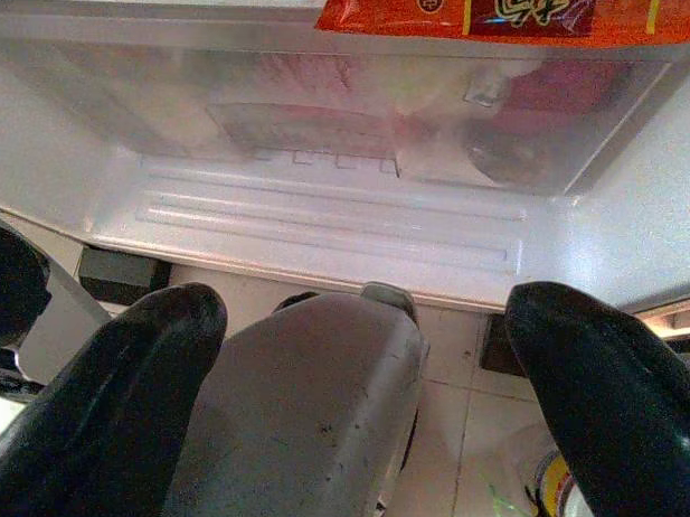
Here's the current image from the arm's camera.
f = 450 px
The picture puts pixel column 671, row 365 at a depth of six centimetres.
As the crow flies, pixel column 160, row 299 to pixel column 557, row 288 is eight centimetres.
Pixel column 557, row 288 and pixel column 29, row 72 differ in depth, and the closer of them is pixel column 557, row 288.
Taking depth into account, pixel column 228, row 241 and pixel column 478, row 320 are thirty-three centimetres apart.
The estimated depth of pixel column 228, row 241 from the camera is fifty-six centimetres.
Judging by eye, pixel column 160, row 299 is eight centimetres from the camera.
Along the camera's viewing axis, pixel column 478, row 320 is fifty-seven centimetres out.
